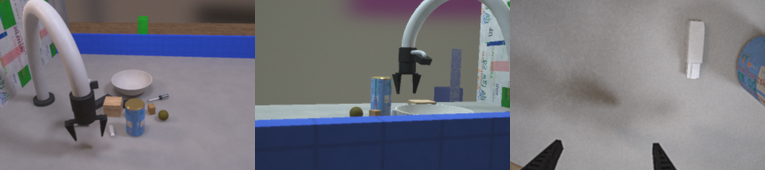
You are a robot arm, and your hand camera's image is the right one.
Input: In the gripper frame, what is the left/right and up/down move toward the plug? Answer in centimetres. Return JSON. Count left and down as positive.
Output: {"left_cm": -7.7, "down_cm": -7.0}
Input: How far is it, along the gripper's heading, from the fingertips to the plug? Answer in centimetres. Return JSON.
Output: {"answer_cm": 4.5}
